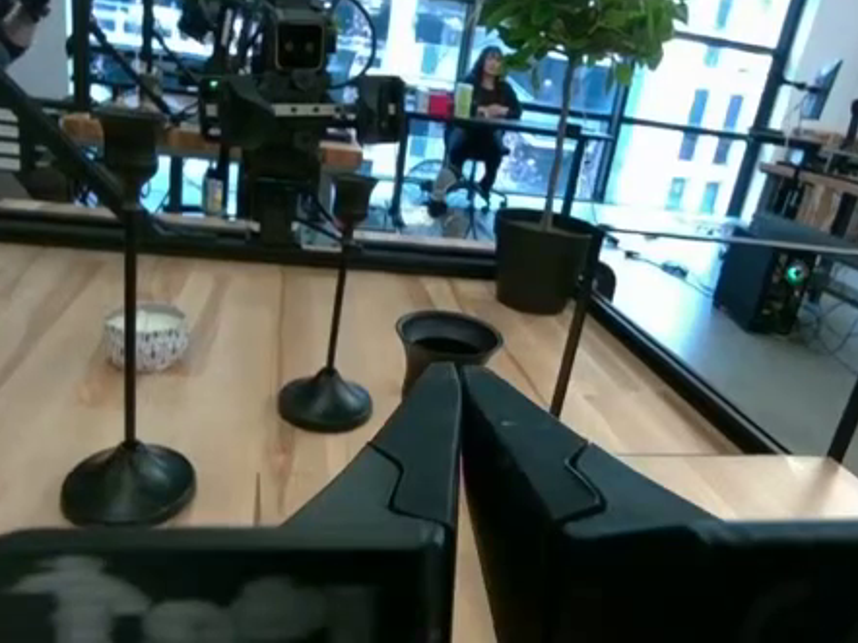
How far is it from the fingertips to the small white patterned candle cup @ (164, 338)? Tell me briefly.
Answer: roughly 40.8 centimetres
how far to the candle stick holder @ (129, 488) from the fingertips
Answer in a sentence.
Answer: That's about 28.8 centimetres.
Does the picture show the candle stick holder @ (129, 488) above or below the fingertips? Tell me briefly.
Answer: The candle stick holder @ (129, 488) appears below the fingertips in the picture.
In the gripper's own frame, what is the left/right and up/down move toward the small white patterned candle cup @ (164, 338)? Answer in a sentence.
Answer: It's 19.5 centimetres left and 14.2 centimetres down in the gripper's frame.
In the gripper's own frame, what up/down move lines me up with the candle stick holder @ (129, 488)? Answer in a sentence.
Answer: The up/down move of the end effector in its own frame that lines it up with the candle stick holder @ (129, 488) is 15.9 centimetres down.
